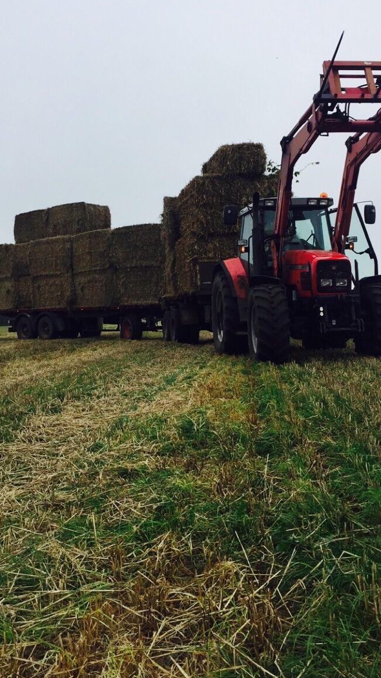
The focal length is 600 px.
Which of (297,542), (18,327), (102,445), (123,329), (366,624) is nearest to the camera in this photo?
(366,624)

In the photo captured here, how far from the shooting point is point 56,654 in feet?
6.01

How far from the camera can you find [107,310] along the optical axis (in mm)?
18476

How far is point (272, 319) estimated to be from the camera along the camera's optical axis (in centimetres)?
794

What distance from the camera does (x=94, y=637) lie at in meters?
1.89

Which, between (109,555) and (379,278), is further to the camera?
(379,278)

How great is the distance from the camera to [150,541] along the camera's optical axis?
8.24ft

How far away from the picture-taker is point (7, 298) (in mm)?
21206

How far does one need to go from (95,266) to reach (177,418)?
1417cm

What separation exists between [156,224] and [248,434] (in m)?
13.7

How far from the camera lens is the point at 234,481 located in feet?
10.2

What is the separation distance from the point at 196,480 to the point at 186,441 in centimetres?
85

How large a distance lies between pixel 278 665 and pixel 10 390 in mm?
5907

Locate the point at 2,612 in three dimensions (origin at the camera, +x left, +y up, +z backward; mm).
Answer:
(648, -944, -2094)

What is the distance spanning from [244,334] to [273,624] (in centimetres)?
808

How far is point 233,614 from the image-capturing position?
199cm

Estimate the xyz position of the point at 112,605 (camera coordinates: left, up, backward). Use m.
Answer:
(0.27, -0.92, -2.10)

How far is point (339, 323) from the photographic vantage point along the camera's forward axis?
8.33 metres

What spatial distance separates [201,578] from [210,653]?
0.45m

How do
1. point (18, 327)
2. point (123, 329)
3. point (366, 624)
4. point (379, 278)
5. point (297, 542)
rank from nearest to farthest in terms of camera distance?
point (366, 624)
point (297, 542)
point (379, 278)
point (123, 329)
point (18, 327)

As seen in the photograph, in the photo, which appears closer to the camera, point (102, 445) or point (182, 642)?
point (182, 642)

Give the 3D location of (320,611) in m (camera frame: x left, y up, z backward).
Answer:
(-0.41, -0.86, -1.92)
